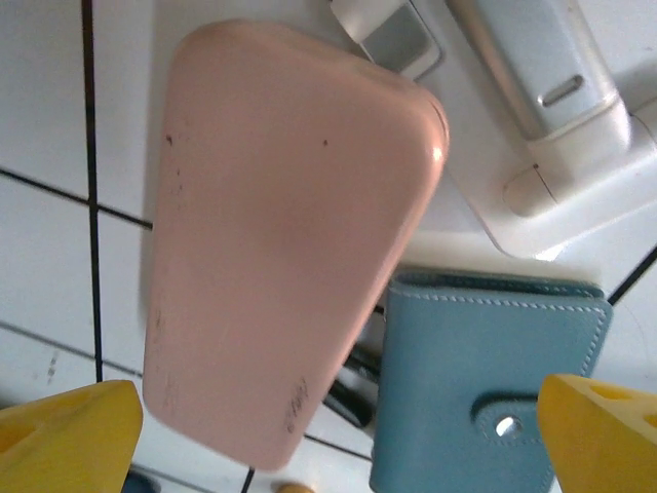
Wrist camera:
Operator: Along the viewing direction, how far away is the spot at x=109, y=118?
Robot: I'd say 5.7 in.
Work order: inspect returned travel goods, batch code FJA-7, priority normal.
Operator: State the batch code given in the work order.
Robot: FJA-7
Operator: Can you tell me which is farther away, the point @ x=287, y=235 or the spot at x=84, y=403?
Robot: The point @ x=287, y=235, it's more distant.
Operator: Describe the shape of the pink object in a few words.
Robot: Rectangular with rounded corners
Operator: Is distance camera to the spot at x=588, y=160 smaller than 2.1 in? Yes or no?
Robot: No.
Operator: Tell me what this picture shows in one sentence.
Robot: A scuffed pink case, a blue-teal wallet with a snap closure and a white and grey plastic object lie on a white tiled surface, with yellow gripper fingers at the lower edges.
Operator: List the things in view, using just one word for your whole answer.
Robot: Accessories
